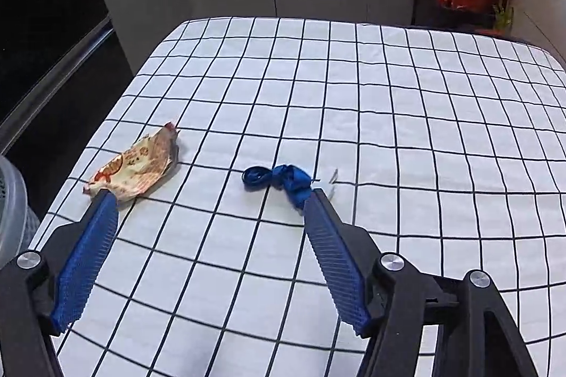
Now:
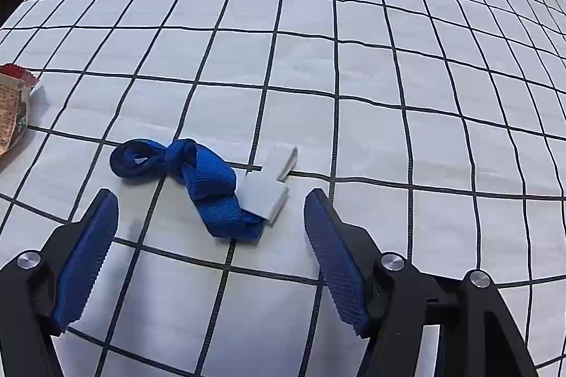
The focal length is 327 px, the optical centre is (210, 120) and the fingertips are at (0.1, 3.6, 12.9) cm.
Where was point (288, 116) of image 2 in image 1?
[332, 154]
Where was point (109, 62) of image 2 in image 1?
[224, 124]
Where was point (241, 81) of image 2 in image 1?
[306, 137]
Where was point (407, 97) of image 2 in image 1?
[399, 141]
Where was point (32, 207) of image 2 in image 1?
[189, 206]
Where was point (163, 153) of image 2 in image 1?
[271, 172]
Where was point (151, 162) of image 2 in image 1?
[264, 177]
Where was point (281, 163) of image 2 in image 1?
[329, 176]
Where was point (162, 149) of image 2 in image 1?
[270, 170]
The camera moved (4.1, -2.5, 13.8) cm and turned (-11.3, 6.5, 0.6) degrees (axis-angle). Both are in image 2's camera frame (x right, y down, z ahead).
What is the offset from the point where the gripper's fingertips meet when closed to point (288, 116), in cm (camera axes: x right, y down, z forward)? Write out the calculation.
Same point in image 1: (332, 154)
Lens distortion: too large to triangulate
Depth: about 16.1 cm
Right of the camera = (x - centre x) * depth / focal length = (288 - 210) * 16.1 / 327 = 3.8 cm
Down from the camera = (y - centre y) * depth / focal length = (116 - 120) * 16.1 / 327 = -0.2 cm
Offset = (right, down, depth) - fingertips = (3.8, -0.2, 16.1) - (0.1, 3.6, 12.9) = (3.7, -3.8, 3.2) cm
Between the fingers? no
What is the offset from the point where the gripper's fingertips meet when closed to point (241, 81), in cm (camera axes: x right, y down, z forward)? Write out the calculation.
Same point in image 1: (306, 137)
Lens distortion: too large to triangulate
Depth: about 17.9 cm
Right of the camera = (x - centre x) * depth / focal length = (241 - 210) * 17.9 / 327 = 1.7 cm
Down from the camera = (y - centre y) * depth / focal length = (81 - 120) * 17.9 / 327 = -2.1 cm
Offset = (right, down, depth) - fingertips = (1.7, -2.1, 17.9) - (0.1, 3.6, 12.9) = (1.6, -5.7, 5.0) cm
Between the fingers? no
